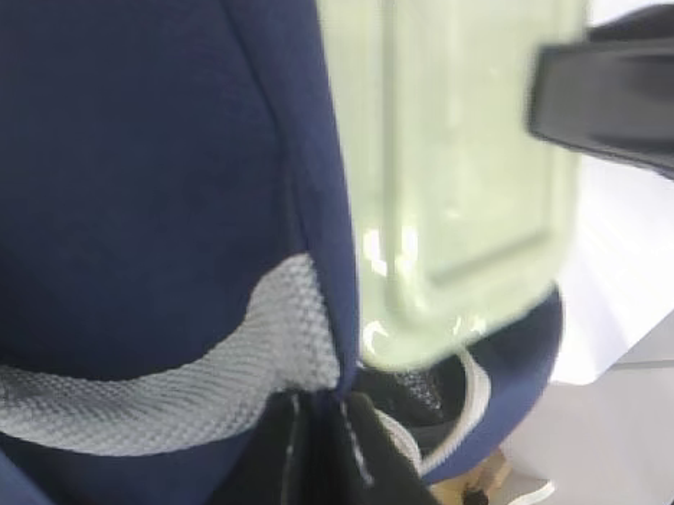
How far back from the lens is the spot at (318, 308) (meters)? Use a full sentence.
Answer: The spot at (318, 308) sits 0.110 meters from the camera.
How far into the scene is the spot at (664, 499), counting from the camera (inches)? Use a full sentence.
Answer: The distance from the camera to the spot at (664, 499) is 48.5 inches.
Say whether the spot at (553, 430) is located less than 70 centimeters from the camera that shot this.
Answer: no
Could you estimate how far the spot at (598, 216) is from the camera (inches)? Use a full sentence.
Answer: The estimated depth of the spot at (598, 216) from the camera is 23.5 inches.
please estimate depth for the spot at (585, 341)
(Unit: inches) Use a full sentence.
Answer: Seen from the camera, the spot at (585, 341) lies at a depth of 21.8 inches.
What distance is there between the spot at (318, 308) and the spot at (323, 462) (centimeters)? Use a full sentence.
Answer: The estimated distance from the spot at (323, 462) to the spot at (318, 308) is 2.3 centimeters.
